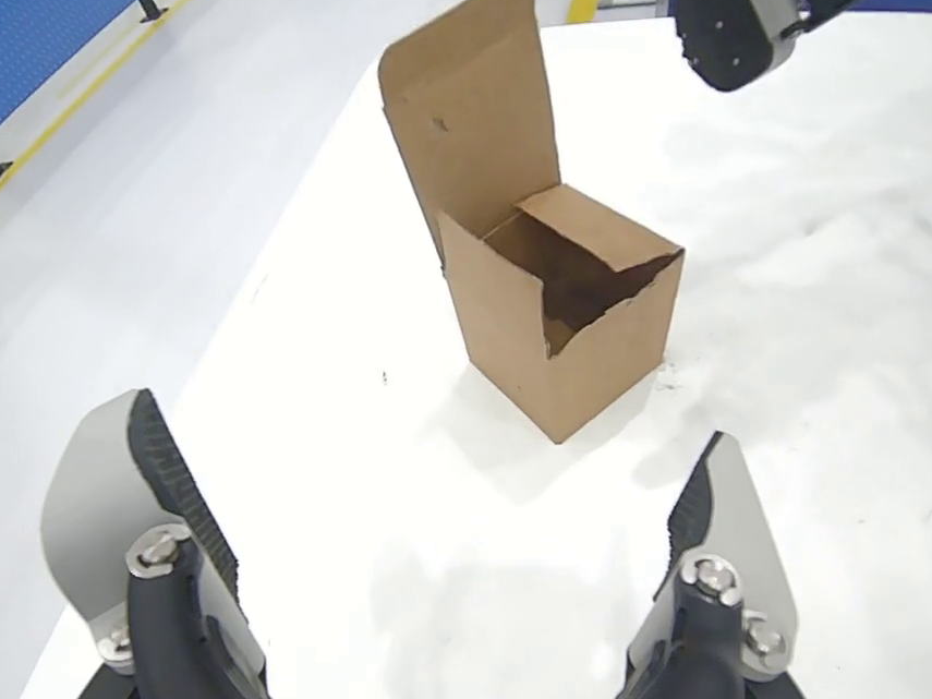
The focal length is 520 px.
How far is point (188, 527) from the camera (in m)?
0.093
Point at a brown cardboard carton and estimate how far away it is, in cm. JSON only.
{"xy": [563, 292], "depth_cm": 29.3}
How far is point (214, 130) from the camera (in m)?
1.962
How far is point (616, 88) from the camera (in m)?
0.436
